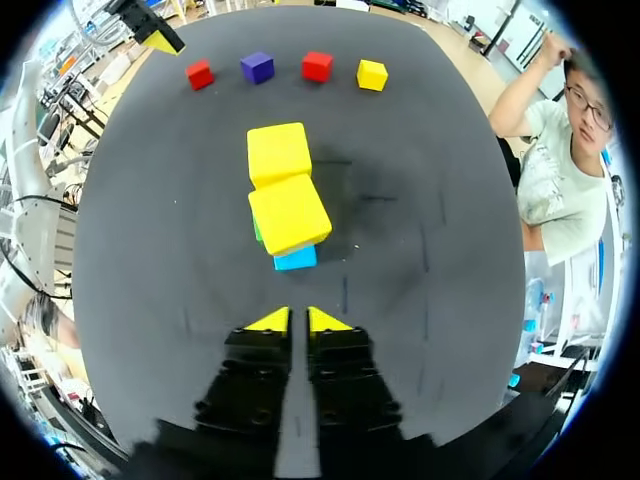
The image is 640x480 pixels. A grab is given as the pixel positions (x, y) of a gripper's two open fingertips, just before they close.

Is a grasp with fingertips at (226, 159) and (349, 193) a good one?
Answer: Yes

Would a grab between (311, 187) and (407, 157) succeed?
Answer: No

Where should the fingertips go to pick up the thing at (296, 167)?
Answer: [[241, 210], [329, 191]]

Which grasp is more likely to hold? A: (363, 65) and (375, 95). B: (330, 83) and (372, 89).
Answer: A

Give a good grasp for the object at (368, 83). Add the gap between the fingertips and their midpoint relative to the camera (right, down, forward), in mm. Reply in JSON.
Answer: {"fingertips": [[350, 75], [388, 82]], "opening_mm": 52, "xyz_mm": [80, -199, 210]}

